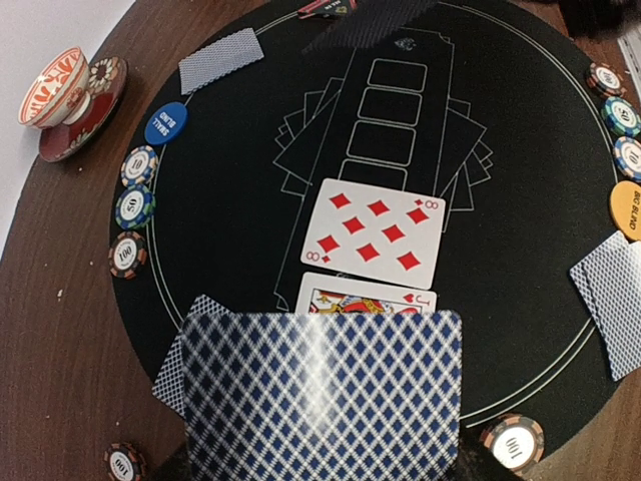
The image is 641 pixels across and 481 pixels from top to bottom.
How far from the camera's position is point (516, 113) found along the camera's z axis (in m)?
0.221

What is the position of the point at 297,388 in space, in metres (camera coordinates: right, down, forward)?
(-0.006, 0.026, 0.061)

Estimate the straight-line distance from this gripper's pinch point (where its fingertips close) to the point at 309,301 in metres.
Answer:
0.119

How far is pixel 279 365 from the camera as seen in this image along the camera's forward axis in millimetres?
61

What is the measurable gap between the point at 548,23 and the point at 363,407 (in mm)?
392

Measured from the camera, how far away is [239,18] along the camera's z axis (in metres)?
0.311

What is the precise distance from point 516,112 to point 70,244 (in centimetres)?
42.1

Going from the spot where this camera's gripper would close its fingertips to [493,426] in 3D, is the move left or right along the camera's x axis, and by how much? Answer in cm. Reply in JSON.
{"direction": "right", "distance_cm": 9.4}

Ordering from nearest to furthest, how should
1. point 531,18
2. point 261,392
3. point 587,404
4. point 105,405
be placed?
point 261,392
point 587,404
point 105,405
point 531,18

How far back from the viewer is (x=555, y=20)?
0.245m

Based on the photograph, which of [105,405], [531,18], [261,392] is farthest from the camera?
[531,18]

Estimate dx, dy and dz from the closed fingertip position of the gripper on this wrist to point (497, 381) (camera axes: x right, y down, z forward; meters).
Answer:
(0.100, 0.026, 0.084)

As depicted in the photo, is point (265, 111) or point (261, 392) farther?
point (265, 111)

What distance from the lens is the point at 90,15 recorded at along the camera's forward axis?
1.158 ft

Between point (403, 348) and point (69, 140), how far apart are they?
43.4cm

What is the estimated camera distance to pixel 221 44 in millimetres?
297

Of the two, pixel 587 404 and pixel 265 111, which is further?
pixel 265 111

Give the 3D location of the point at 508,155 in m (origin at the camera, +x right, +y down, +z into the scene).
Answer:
(0.129, -0.068, 0.214)

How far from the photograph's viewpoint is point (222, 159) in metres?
0.254

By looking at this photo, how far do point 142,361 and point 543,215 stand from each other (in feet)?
1.009

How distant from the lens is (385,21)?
0.270 m

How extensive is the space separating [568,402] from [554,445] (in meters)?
0.029

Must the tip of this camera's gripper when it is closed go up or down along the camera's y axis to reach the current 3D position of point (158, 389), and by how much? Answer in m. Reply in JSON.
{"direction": "down", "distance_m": 0.047}

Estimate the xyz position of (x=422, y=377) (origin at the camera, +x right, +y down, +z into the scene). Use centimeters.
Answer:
(1.9, 2.5, 6.3)

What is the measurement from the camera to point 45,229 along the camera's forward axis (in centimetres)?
28.7

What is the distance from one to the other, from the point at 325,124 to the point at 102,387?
28.3 centimetres

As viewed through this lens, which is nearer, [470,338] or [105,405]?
[470,338]
